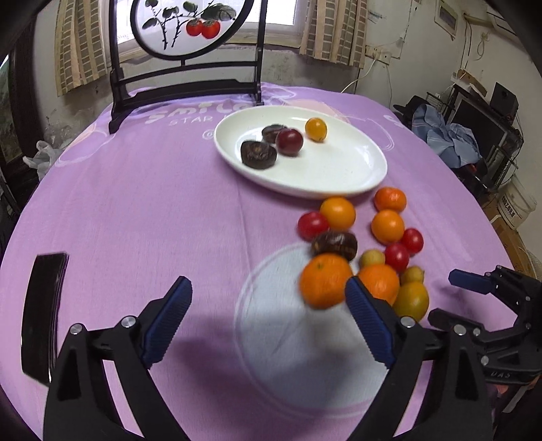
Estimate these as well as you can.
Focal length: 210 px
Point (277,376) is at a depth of twelve centimetres.
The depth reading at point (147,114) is thirty-eight centimetres.
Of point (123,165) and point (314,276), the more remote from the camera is point (123,165).
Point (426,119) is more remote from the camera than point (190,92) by forty-one centimetres.
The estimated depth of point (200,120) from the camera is thirty-four centimetres.
